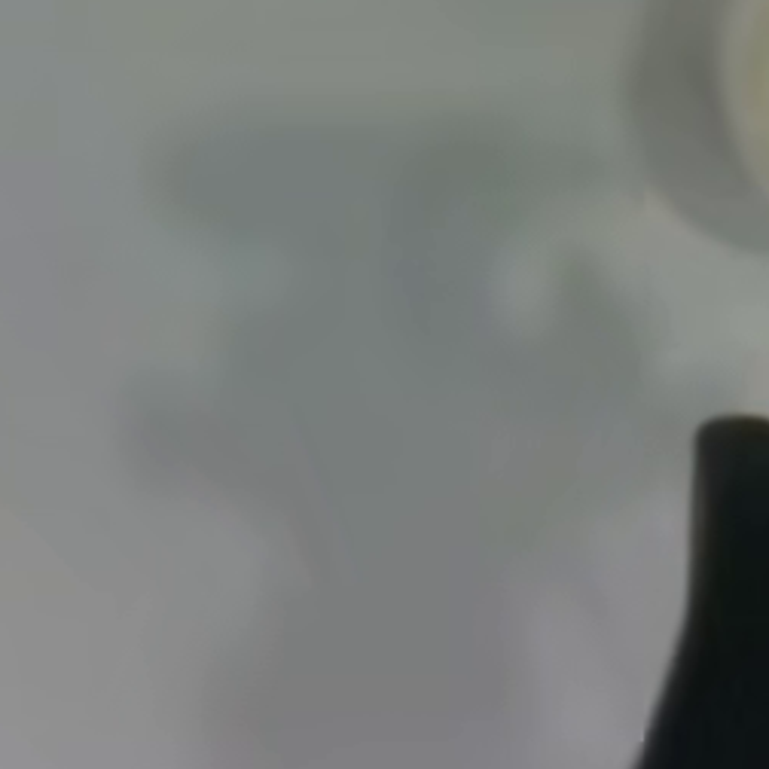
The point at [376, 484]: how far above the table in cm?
Its height is 0.0 centimeters.
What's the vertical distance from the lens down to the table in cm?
It's 54.0 centimeters up.
